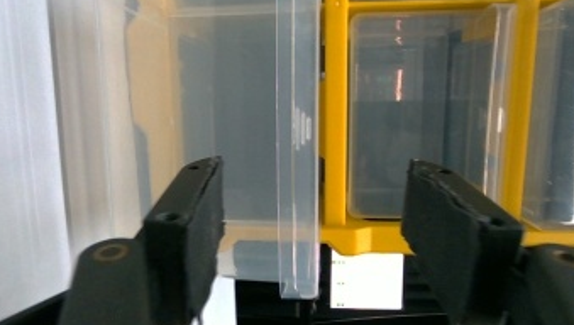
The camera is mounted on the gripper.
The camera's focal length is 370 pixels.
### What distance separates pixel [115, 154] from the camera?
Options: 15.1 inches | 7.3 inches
7.3 inches

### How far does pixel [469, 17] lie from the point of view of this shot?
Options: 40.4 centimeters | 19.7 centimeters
19.7 centimeters

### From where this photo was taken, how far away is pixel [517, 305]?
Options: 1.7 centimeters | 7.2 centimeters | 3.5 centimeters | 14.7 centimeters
7.2 centimeters

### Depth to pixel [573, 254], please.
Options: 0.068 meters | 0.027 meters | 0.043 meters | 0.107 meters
0.068 meters

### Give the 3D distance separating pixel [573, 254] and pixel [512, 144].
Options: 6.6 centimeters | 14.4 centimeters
14.4 centimeters

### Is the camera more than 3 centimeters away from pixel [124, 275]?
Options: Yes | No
Yes

